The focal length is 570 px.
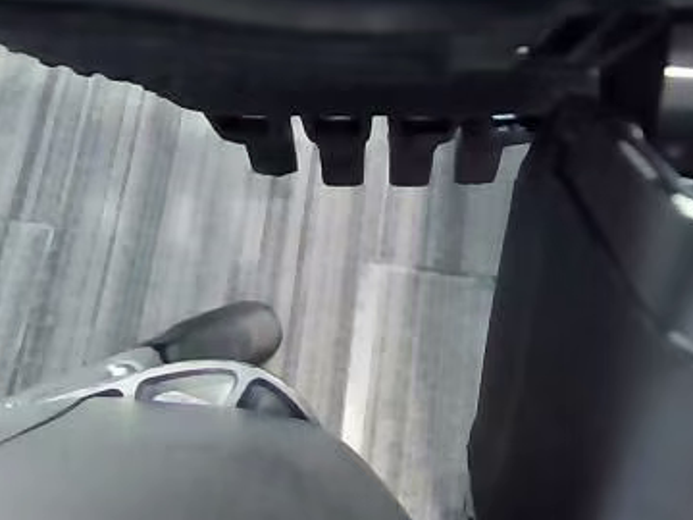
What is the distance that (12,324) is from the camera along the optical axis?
562mm

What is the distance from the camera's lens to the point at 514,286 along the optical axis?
0.069 meters

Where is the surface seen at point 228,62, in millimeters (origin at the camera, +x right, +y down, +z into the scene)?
(-14, -24, 69)

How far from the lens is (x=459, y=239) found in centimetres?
61.4

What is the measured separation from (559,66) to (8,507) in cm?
8.7

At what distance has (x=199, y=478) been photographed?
0.327ft

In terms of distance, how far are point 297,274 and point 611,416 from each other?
54.4 centimetres

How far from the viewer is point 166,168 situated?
58.7 cm

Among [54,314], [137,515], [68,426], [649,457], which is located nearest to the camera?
[649,457]

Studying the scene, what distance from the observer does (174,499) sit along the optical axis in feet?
0.289

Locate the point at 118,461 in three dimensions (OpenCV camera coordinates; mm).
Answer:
(-40, 35, 107)

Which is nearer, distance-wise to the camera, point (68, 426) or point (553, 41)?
point (553, 41)

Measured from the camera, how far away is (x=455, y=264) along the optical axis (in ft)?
2.006

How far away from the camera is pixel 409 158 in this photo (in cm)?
12.8

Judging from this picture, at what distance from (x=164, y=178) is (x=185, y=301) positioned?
4.95 inches

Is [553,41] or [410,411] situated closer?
[553,41]

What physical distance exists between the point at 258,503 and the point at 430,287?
52.1 centimetres

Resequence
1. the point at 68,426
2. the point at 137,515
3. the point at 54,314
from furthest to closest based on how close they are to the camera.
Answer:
the point at 54,314
the point at 68,426
the point at 137,515

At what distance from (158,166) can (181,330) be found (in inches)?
6.68

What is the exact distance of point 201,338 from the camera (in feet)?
1.722

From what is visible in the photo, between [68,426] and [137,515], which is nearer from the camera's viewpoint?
[137,515]

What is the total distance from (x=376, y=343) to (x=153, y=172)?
0.935 ft

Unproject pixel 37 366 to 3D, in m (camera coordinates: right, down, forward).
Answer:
(-0.286, 0.098, 0.562)
